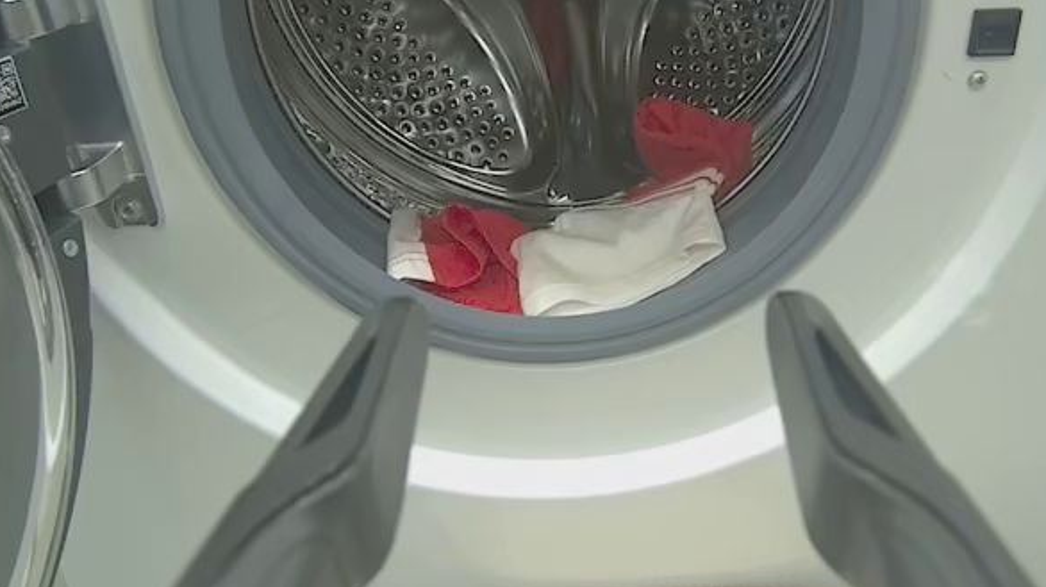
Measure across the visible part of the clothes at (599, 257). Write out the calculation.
True size: about 10.8 cm
Opposite edges: (517, 282), (718, 223)
Size in the image = sqrt((718 - 517)^2 + (282 - 223)^2) = 209 px
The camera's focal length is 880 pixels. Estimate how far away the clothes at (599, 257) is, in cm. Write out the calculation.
Depth = focal length * true size / size in the image = 880 * 10.8 / 209 = 45.5 cm
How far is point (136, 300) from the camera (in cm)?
42.7
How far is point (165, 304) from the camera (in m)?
0.43
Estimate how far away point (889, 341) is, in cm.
45.1
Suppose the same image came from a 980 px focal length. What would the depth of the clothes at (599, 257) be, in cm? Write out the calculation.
Depth = focal length * true size / size in the image = 980 * 10.8 / 209 = 50.6 cm
